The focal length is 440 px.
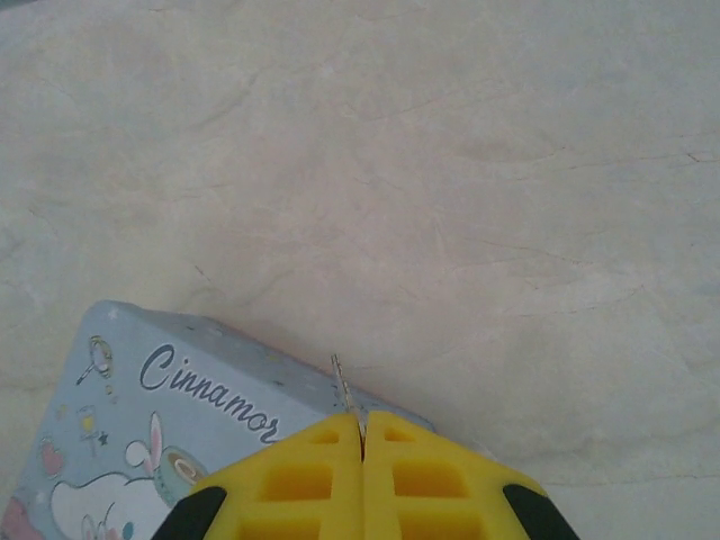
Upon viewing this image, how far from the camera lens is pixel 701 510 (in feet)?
0.578

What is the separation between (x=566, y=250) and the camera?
212mm

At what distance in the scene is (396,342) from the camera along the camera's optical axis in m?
0.234

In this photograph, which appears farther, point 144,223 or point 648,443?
point 144,223

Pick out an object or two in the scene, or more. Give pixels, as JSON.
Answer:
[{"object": "key", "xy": [341, 388]}]

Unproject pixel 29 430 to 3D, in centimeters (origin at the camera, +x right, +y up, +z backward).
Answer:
(-23.8, -11.6, -32.1)

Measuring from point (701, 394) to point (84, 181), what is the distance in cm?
41.3

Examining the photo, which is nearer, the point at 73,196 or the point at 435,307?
the point at 435,307

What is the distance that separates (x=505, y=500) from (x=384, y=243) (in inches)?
7.57

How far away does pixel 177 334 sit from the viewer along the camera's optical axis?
0.197m

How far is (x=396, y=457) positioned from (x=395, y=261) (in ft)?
0.572

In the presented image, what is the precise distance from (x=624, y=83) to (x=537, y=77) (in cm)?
4.1

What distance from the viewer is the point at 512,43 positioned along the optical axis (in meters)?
0.240

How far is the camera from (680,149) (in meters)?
0.202

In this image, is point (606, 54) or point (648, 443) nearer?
point (648, 443)

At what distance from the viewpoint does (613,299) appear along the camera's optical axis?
201 mm

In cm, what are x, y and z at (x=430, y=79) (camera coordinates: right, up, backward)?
(4.4, 11.1, -25.4)

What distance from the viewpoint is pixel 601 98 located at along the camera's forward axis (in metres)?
0.218
